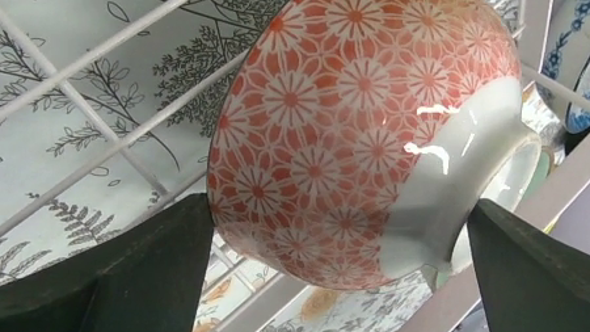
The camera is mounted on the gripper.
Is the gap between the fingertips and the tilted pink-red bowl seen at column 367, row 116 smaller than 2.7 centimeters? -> No.
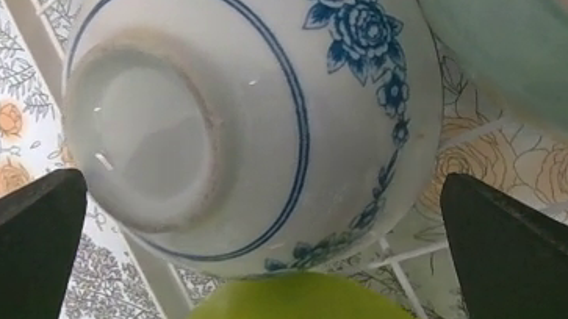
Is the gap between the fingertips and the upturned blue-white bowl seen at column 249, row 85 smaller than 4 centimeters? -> Yes.
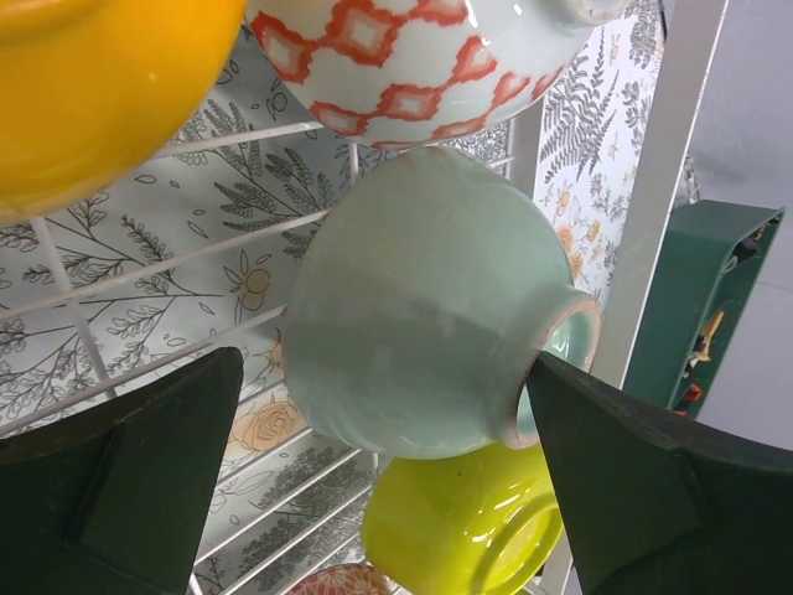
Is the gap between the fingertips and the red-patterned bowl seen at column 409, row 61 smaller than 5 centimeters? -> No.
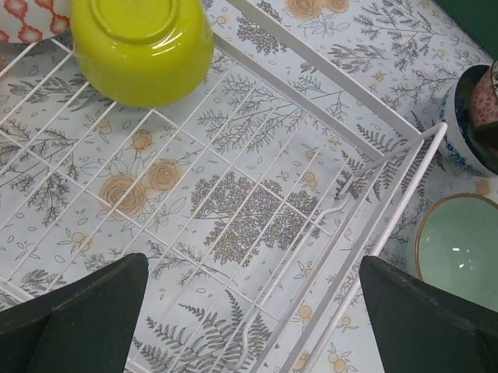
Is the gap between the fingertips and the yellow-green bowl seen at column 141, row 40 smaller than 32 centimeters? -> Yes.
